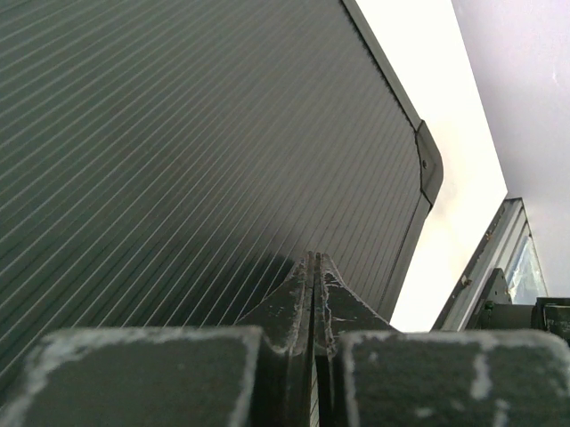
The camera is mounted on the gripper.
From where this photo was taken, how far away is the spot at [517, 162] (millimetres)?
The depth is 669 mm.
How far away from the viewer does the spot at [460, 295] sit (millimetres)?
About 463 mm.
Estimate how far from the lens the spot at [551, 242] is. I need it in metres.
0.694 m.
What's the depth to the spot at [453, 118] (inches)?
Estimated at 20.2 in.
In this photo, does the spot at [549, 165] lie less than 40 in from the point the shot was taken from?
yes
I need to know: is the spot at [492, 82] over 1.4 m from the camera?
no
